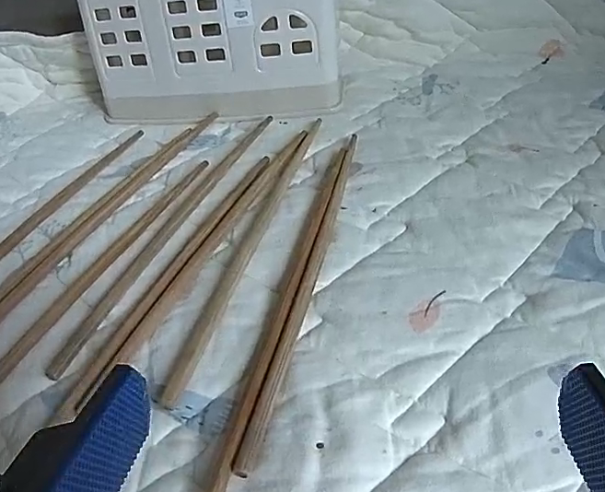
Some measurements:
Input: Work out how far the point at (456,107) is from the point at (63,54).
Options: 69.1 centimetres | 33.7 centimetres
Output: 33.7 centimetres
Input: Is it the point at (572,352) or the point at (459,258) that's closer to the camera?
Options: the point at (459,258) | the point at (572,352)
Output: the point at (572,352)
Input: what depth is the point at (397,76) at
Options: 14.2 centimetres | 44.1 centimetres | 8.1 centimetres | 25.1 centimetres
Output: 44.1 centimetres
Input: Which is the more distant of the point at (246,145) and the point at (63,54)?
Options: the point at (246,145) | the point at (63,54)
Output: the point at (63,54)
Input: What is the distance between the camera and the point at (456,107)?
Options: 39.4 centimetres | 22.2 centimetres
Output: 39.4 centimetres
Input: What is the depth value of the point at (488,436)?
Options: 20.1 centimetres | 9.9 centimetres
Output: 20.1 centimetres
